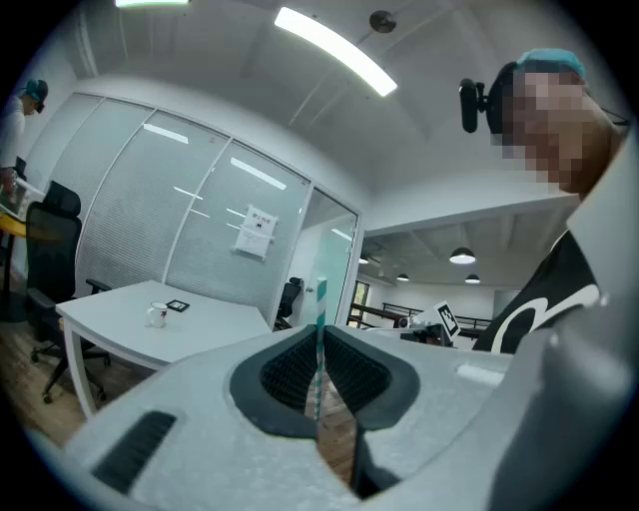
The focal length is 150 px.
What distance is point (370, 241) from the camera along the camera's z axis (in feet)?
15.456

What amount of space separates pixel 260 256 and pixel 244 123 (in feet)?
5.526

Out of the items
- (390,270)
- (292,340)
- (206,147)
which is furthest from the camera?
(390,270)

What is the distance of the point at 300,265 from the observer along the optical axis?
6.418 feet

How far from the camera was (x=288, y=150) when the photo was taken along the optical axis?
68.10 inches

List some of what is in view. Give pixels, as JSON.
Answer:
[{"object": "striped straw", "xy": [319, 335]}]

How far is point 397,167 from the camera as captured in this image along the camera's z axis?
2.280 metres

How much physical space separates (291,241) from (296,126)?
5.616ft

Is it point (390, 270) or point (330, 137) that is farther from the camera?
point (390, 270)

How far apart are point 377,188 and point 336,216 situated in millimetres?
1058

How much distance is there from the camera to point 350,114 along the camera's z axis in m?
1.812

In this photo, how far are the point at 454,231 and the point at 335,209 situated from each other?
339.9 centimetres

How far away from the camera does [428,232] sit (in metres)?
3.543

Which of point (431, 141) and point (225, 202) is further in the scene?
point (431, 141)

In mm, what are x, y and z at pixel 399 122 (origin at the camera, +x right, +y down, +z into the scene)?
(1196, -1980, 1677)

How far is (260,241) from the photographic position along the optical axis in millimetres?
1514

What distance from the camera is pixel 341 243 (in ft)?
7.601

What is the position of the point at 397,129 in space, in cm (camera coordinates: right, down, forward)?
(120.8, -194.1, 179.6)
